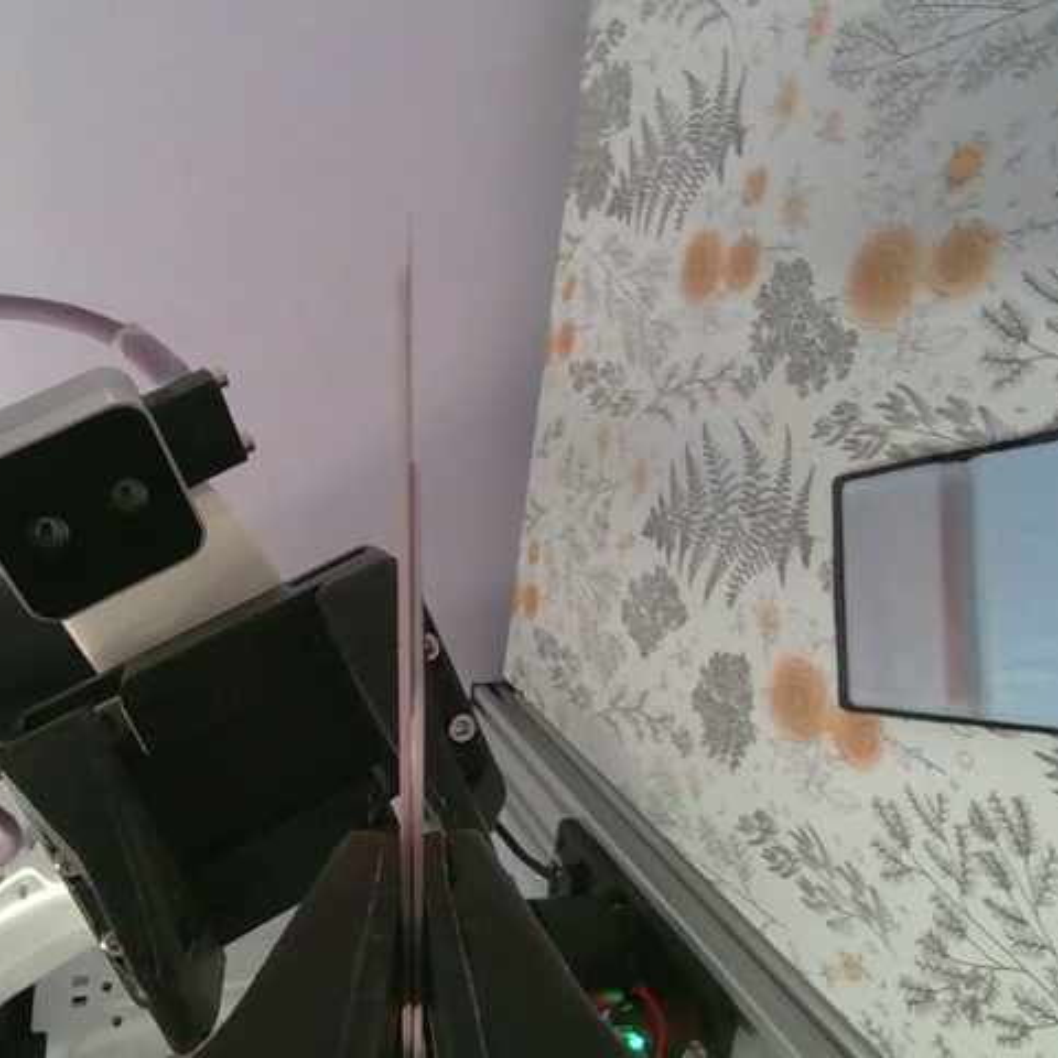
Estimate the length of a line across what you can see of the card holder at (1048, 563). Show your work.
Real size ≈ 10.1 cm
Opposite edges: (1049, 433), (1049, 730)
Size in pixels = 730 − 433 = 297 px
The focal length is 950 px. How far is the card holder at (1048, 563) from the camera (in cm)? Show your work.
Depth = focal length × real size ÷ size in pixels = 950 × 10.1 ÷ 297 = 32.3 cm
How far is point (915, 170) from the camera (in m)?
0.394
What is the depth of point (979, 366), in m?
0.359
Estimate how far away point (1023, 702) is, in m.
0.325
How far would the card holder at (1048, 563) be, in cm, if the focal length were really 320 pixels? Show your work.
Depth = focal length × real size ÷ size in pixels = 320 × 10.1 ÷ 297 = 10.9 cm
